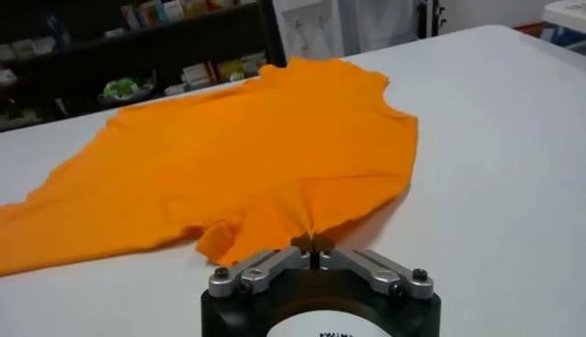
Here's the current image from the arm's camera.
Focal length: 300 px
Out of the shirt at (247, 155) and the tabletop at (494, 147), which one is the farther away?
the shirt
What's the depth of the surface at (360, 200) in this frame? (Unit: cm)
27.7 cm
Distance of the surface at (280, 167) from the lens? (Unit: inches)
14.3 in
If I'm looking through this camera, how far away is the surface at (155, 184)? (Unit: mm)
394 mm
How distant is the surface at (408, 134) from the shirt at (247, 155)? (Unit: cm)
20.4 cm
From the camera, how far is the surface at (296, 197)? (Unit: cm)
28.1 cm
